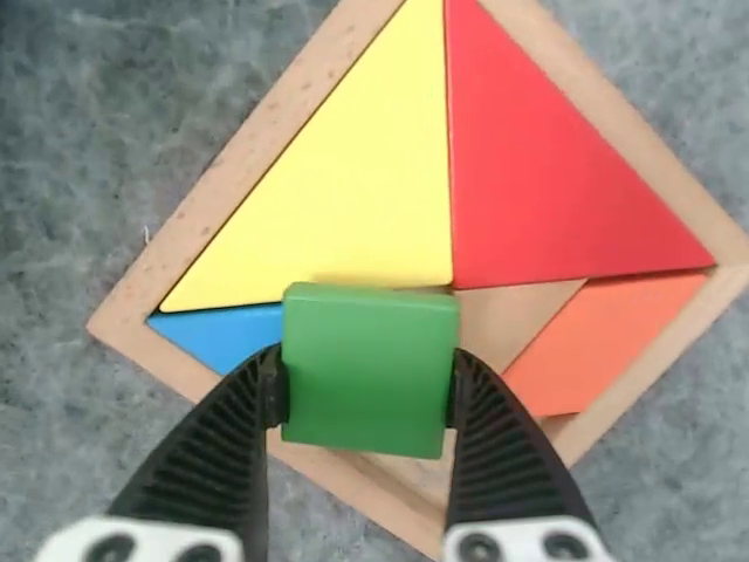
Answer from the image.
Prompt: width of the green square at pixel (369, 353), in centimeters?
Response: 4 centimeters or so.

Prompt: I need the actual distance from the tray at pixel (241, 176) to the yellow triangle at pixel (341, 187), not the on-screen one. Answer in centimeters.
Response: About 2 centimeters.

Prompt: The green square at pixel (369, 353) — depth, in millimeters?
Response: It's about 113 millimeters away.

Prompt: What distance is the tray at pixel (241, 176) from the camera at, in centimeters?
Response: The depth is 12 centimeters.

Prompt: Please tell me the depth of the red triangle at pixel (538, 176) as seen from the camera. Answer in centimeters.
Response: It's roughly 12 centimeters from the lens.

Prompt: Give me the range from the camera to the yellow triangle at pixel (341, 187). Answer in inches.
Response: 5 inches or so.

